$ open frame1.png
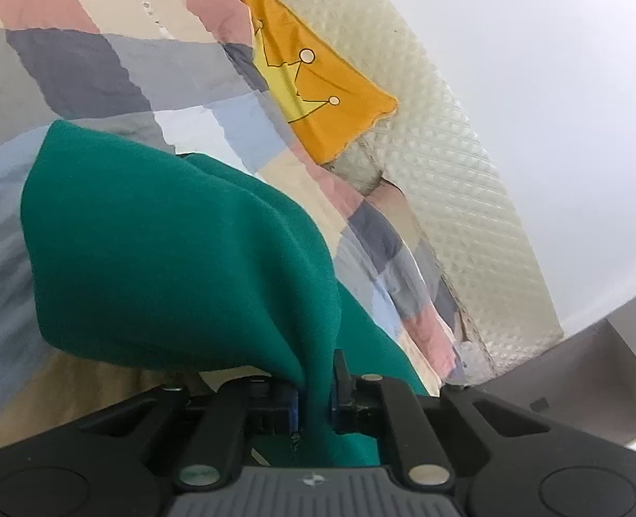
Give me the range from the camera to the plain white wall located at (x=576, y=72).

1124 mm

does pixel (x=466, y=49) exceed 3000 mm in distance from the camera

no

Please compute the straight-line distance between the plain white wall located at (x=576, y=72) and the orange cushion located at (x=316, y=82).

1012 mm

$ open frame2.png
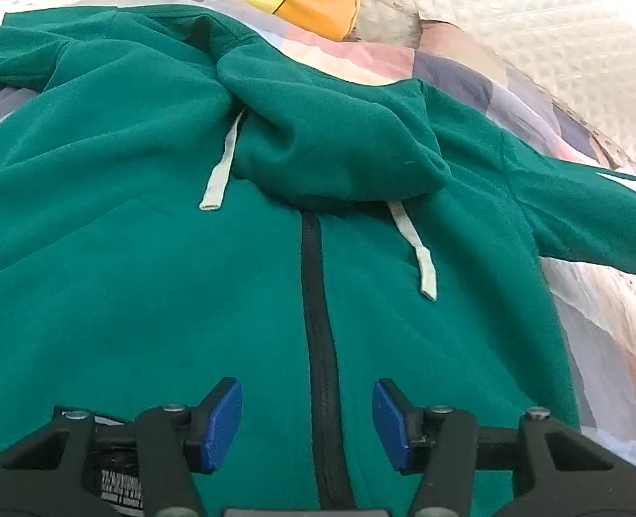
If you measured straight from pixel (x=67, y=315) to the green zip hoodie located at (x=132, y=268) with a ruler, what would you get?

45 mm

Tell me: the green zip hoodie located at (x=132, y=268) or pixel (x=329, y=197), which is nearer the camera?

the green zip hoodie located at (x=132, y=268)

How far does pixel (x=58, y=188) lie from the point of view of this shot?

213 mm

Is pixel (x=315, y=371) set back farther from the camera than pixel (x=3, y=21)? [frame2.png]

no

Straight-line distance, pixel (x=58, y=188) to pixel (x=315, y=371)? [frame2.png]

171 mm

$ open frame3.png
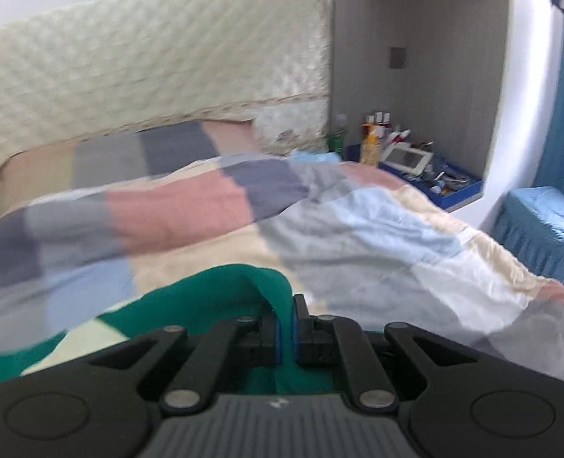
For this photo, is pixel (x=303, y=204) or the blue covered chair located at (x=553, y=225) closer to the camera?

pixel (x=303, y=204)

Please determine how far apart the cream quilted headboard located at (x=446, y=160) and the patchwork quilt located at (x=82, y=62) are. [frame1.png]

1167 mm

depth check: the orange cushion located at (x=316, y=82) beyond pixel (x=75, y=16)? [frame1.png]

yes

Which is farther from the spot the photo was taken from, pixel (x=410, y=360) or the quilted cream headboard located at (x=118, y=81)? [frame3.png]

the quilted cream headboard located at (x=118, y=81)

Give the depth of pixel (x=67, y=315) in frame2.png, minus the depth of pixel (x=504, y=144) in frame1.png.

-1096 mm

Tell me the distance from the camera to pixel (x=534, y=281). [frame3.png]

451 mm

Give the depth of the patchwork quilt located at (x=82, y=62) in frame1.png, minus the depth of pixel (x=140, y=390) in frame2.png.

196 mm

